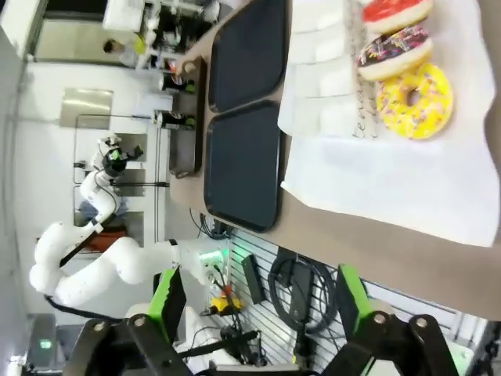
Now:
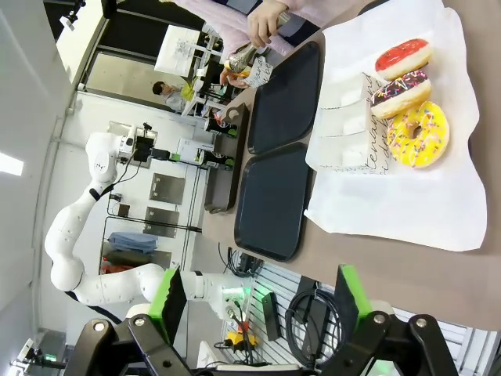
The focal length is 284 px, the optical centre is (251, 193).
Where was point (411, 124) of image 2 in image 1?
[406, 87]
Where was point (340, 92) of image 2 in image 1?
[316, 42]
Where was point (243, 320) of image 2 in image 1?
[225, 284]
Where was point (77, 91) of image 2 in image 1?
[27, 63]
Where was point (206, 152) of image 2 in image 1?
[164, 114]
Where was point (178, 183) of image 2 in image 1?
[140, 140]
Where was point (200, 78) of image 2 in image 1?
[152, 31]
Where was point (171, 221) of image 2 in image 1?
[138, 179]
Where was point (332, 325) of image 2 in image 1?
[318, 289]
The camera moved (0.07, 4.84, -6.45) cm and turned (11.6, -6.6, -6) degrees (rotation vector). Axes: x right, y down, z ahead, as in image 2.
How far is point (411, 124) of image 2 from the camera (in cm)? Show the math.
Match in image 1: (406, 87)
Lens distortion: too large to triangulate
Depth ≈ 31.8 cm
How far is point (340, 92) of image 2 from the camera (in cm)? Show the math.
Match in image 1: (316, 42)
Lens distortion: too large to triangulate
Depth ≈ 45.6 cm
